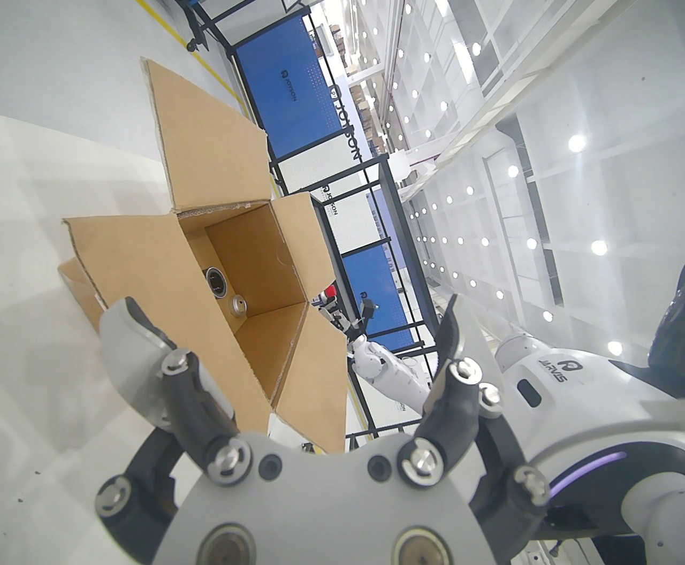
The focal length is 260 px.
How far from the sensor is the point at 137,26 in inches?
53.30

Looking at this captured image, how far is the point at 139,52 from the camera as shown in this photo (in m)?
1.34

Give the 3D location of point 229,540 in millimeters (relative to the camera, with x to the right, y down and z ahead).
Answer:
(-20, 50, 47)

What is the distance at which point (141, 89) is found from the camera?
1.30 meters

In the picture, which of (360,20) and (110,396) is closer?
(110,396)

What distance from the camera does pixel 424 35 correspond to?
396.5 cm

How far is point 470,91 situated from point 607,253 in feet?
10.24

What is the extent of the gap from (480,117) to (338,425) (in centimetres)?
501.7

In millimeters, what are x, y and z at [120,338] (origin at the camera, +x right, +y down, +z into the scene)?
(-71, 18, 85)

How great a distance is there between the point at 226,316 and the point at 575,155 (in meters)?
4.85

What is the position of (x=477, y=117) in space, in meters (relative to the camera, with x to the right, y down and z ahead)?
(2.327, -2.618, 3.810)

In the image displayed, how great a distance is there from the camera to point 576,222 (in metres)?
3.53

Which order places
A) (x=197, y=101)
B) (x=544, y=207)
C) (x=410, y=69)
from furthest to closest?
1. (x=410, y=69)
2. (x=544, y=207)
3. (x=197, y=101)

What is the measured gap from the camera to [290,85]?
2.78 meters

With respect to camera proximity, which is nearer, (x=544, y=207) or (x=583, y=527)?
(x=583, y=527)

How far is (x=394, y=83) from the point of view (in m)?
5.17

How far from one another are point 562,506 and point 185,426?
53.3 cm

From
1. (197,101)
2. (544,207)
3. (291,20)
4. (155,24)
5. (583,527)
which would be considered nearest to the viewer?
(197,101)

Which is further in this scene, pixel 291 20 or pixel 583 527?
pixel 291 20

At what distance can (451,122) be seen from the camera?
4.52 meters

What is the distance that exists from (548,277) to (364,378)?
506.8 cm

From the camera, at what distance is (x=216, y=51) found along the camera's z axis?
7.985ft

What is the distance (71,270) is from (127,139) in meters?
1.32
